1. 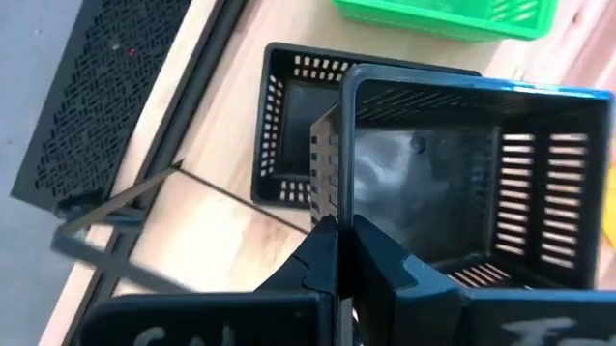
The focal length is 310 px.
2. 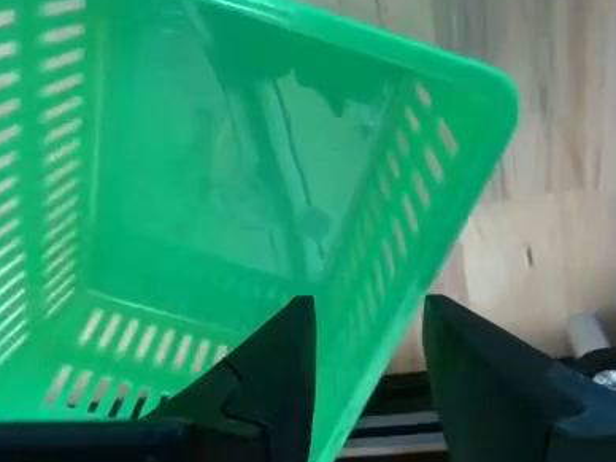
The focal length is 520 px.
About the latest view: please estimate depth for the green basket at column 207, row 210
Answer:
17.3 cm
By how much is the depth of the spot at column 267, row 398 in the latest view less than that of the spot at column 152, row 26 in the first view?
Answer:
48.6 cm
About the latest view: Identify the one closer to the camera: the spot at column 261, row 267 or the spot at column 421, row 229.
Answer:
the spot at column 421, row 229
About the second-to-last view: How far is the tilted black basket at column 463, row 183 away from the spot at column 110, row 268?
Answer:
32.9 cm
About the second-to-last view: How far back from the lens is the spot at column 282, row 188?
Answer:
24.9 cm
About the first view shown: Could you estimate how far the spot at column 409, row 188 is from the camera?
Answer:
18.4 cm
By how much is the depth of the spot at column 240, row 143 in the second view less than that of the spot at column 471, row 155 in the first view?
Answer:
3.3 cm
